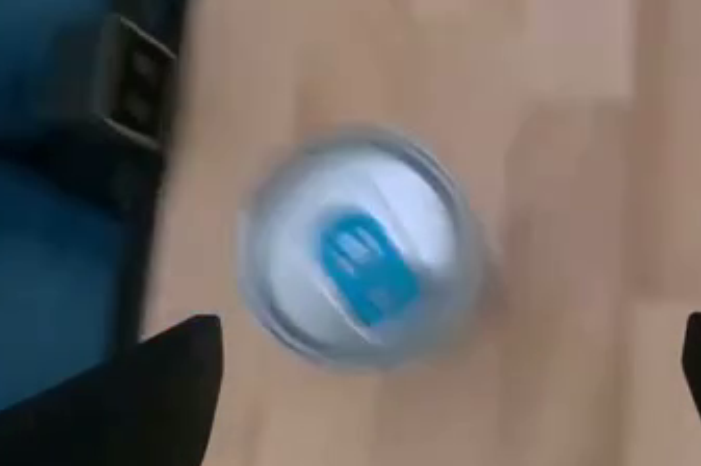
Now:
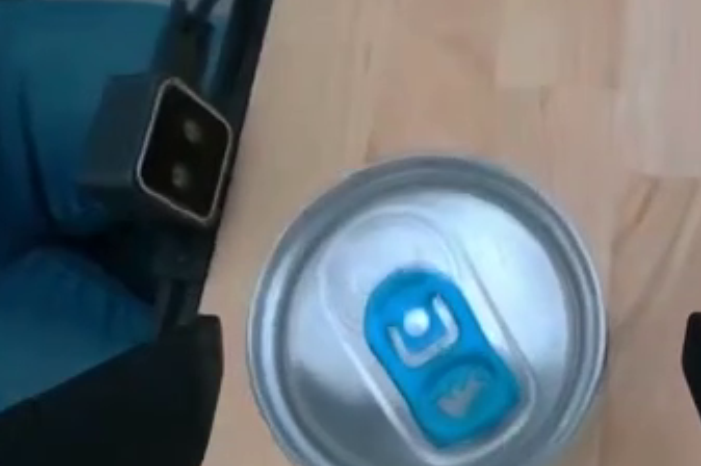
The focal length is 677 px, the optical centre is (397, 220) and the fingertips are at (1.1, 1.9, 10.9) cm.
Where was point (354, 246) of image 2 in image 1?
[307, 197]
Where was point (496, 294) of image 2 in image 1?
[408, 227]
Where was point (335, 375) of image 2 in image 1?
[299, 284]
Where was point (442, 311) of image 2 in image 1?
[371, 240]
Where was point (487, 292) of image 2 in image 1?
[402, 226]
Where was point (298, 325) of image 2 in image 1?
[270, 253]
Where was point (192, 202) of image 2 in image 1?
[144, 128]
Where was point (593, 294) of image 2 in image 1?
[475, 228]
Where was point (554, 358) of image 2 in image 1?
[449, 267]
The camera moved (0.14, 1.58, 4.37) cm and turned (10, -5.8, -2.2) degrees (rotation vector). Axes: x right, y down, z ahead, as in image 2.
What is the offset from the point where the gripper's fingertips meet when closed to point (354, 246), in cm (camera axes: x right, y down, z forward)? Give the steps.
Match in image 1: (307, 197)
Lens distortion: small
With the camera's turn undone = (307, 197) rotated by (-10, 5.8, 2.2) degrees = (374, 313)
Disparity in y = 313 - 246 = 67 px
Pixels from centre = 313 - 220 = 93 px
Depth = (focal length * move down - pixels from centre * move ahead) / disparity = (677 * 1.58 - 93 * 4.37) / 67 = (1069.66 - 406.41) / 67 = 663.25 / 67 = 9.9 cm
Right of the camera = (x - centre x) * depth / focal length = (354 - 397) * 9.9 / 677 = -0.6 cm
Down from the camera = (y - centre y) * depth / focal length = (246 - 220) * 9.9 / 677 = 0.4 cm
Offset = (right, down, depth) - fingertips = (-0.6, 0.4, 9.9) - (1.1, 1.9, 10.9) = (-1.7, -1.5, -1.0) cm
Between the fingers? maybe
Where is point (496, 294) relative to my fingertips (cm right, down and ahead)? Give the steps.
Match in image 1: (408, 227)
Lens distortion: small
With the camera's turn undone = (408, 227) rotated by (-10, 5.8, 2.2) degrees = (475, 349)
Disparity in y = 349 - 294 = 55 px
Pixels from centre = 349 - 220 = 129 px
Depth = (focal length * move down - pixels from centre * move ahead) / disparity = (677 * 1.58 - 129 * 4.37) / 55 = (1069.66 - 563.73) / 55 = 505.93 / 55 = 9.2 cm
Right of the camera = (x - centre x) * depth / focal length = (496 - 397) * 9.2 / 677 = 1.3 cm
Down from the camera = (y - centre y) * depth / focal length = (294 - 220) * 9.2 / 677 = 1.0 cm
Offset = (right, down, depth) - fingertips = (1.3, 1.0, 9.2) - (1.1, 1.9, 10.9) = (0.2, -0.9, -1.7) cm
Between the fingers? maybe
